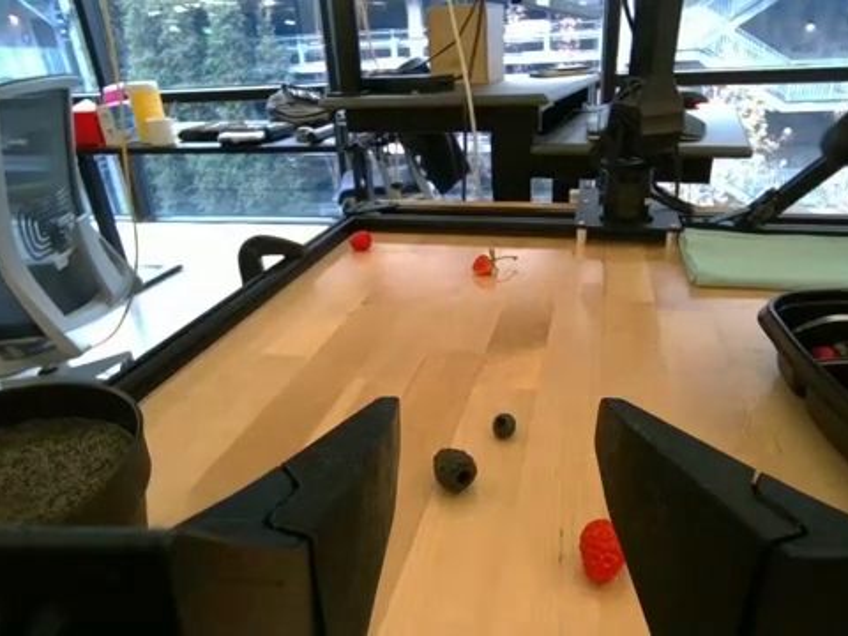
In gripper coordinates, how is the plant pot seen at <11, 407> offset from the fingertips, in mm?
left by 214, down by 71, forward by 136
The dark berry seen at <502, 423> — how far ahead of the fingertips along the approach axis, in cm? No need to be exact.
25
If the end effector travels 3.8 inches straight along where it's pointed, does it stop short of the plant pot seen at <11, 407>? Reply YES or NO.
YES
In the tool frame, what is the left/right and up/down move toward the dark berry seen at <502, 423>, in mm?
right by 25, down by 142
